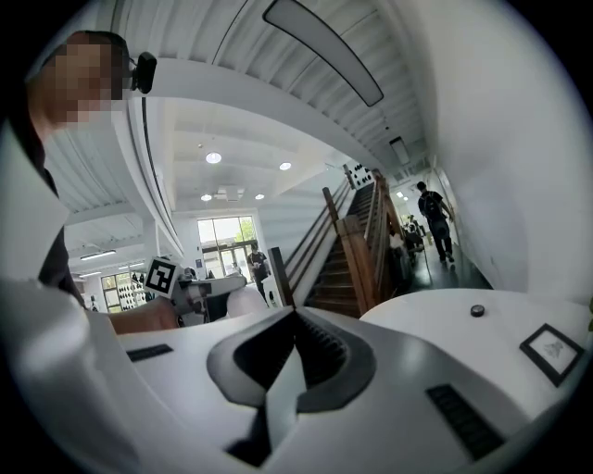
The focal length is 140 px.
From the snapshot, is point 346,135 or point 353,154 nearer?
point 346,135

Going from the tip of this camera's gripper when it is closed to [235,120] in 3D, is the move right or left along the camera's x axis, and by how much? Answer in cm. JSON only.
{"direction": "left", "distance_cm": 210.4}

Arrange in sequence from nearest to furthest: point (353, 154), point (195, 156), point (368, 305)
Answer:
point (368, 305) → point (353, 154) → point (195, 156)

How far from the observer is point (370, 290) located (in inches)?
41.93

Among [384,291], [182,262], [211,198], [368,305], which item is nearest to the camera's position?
[368,305]

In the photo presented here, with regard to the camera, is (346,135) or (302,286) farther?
(302,286)

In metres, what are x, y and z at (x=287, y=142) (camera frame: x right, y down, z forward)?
(-0.469, -4.091, 5.284)

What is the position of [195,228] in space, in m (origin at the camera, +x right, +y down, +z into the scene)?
(-5.732, -0.519, 6.761)

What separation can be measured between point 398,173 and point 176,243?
8164mm

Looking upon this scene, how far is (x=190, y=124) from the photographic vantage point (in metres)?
3.014

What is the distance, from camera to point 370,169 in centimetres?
268.4

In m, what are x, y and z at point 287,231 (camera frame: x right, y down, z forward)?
(-0.208, -0.106, 2.634)

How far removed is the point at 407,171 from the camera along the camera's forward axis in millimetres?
3387

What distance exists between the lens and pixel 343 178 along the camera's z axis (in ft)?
16.764

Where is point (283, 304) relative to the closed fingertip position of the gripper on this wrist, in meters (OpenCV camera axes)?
(-0.251, 1.051, 2.063)

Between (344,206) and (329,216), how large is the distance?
1.037 m

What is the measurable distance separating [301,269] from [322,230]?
1175mm

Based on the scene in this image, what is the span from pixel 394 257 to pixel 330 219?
1.885 metres

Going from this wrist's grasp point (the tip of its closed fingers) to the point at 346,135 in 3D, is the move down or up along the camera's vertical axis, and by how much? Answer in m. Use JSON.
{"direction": "up", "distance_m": 1.588}

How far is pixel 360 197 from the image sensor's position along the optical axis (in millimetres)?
4591

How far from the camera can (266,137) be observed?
474.9 centimetres

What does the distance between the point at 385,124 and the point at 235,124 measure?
465.3cm

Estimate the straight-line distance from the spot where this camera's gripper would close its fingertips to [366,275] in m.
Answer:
1.159

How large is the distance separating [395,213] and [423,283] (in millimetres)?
1483

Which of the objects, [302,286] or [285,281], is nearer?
[285,281]

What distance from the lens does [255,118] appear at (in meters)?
3.752

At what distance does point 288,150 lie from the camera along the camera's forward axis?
5829 millimetres
